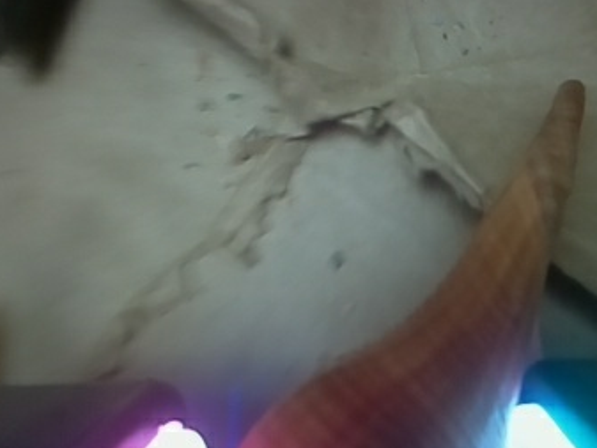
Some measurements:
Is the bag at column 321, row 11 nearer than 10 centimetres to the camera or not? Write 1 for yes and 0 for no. 1
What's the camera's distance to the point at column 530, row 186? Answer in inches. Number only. 3.2
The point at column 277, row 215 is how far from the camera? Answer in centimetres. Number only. 8.5
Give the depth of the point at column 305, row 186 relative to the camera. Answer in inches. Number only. 3.4
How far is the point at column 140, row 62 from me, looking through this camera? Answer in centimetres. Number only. 8.8
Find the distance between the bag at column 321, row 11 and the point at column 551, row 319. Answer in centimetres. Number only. 5.6
